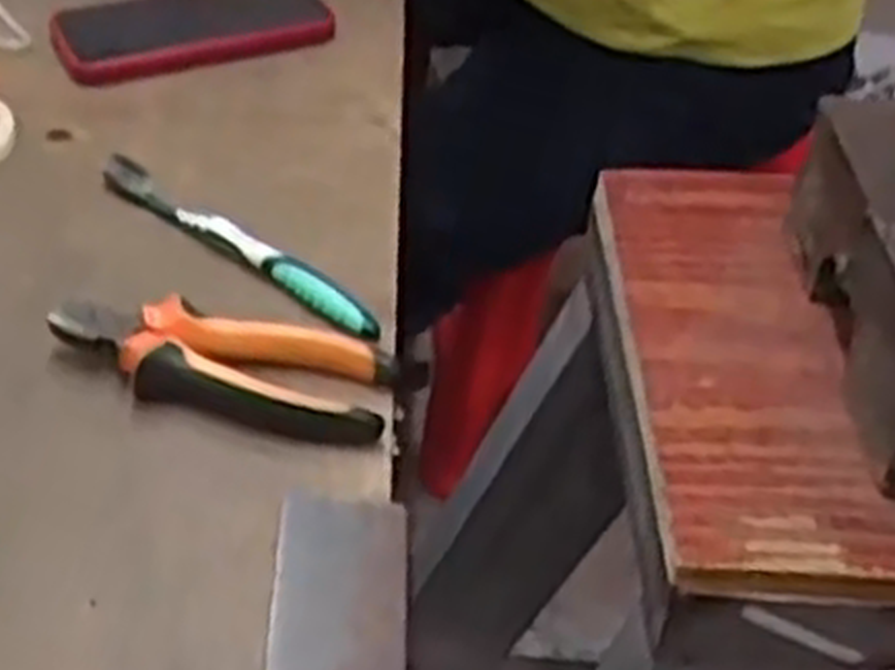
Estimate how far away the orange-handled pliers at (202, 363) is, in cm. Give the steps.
Edge pixels: (49, 329), (377, 413)
True size parallel to the image plane ~ 14.7 cm
Size in the image = sqrt((377 - 49)**2 + (413 - 329)**2) = 339 px
Focal length ~ 1320 px
Depth = focal length * true size / size in the image = 1320 * 14.7 / 339 = 57.2 cm
